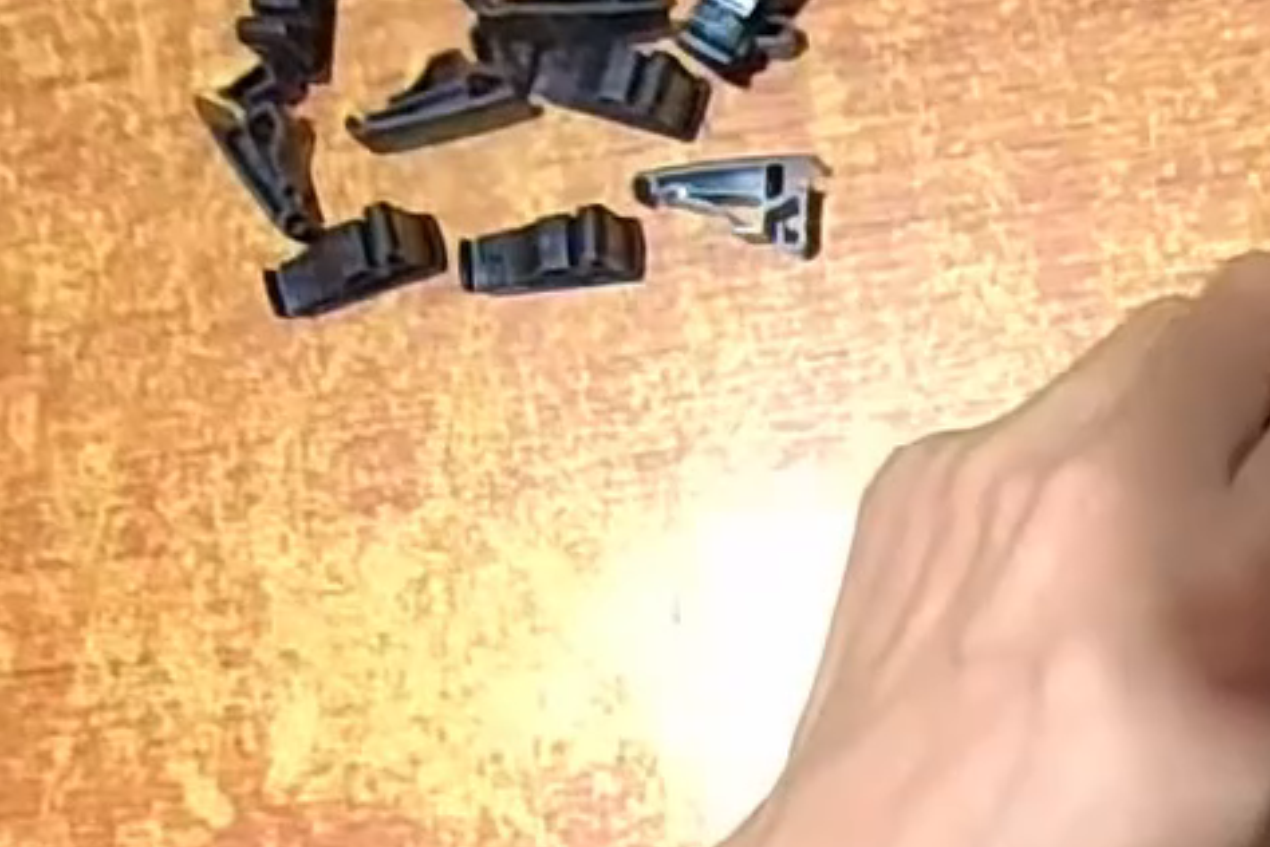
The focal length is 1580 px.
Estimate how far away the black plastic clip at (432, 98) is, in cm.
26.7
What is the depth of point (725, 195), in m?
0.254
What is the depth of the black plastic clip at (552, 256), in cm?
26.0
